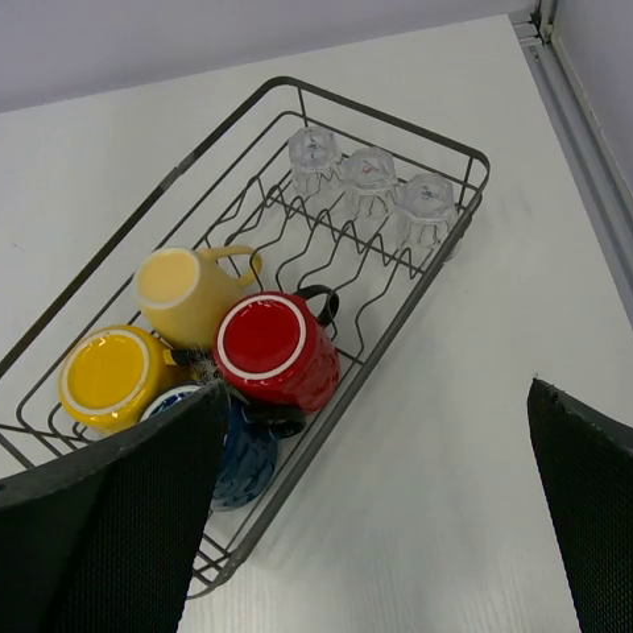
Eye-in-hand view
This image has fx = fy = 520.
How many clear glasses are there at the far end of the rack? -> Three
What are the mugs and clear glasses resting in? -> A dark wire rack
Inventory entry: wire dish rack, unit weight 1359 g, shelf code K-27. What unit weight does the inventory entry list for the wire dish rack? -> 1359 g
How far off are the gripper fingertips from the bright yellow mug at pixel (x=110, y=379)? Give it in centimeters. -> 31.7
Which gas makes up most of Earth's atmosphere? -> Nitrogen makes up most of Earth's atmosphere.
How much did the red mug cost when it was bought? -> The photo can't show what the red mug cost.
